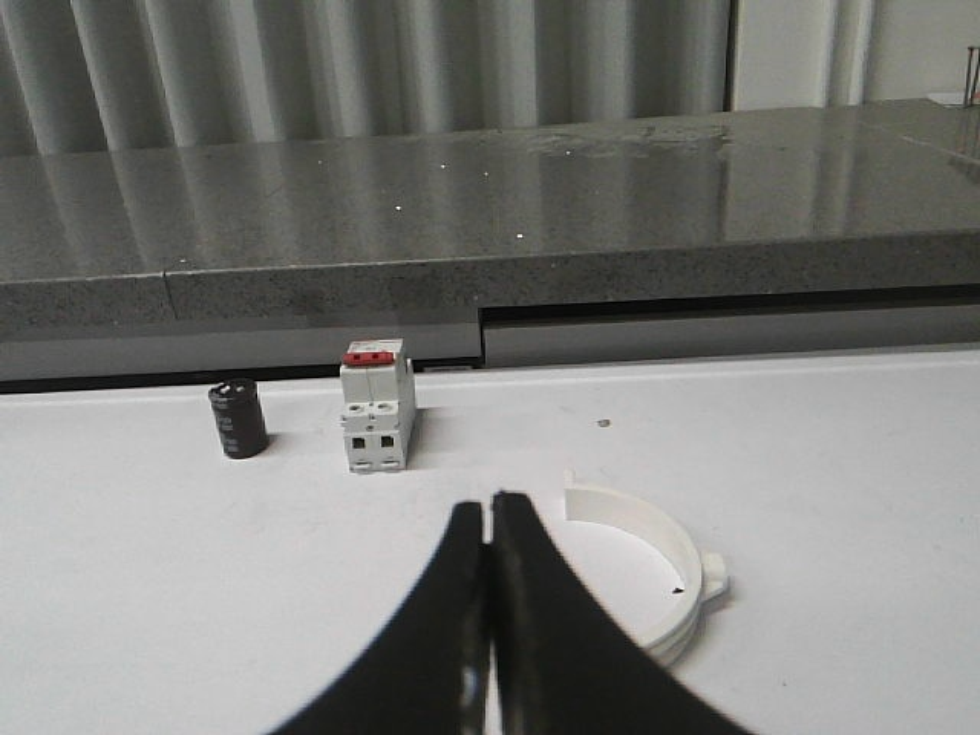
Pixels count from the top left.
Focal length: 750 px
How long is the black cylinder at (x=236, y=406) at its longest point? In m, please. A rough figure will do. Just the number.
0.05
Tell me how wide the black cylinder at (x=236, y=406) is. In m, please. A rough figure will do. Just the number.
0.03
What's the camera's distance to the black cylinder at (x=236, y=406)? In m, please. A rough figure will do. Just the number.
0.49
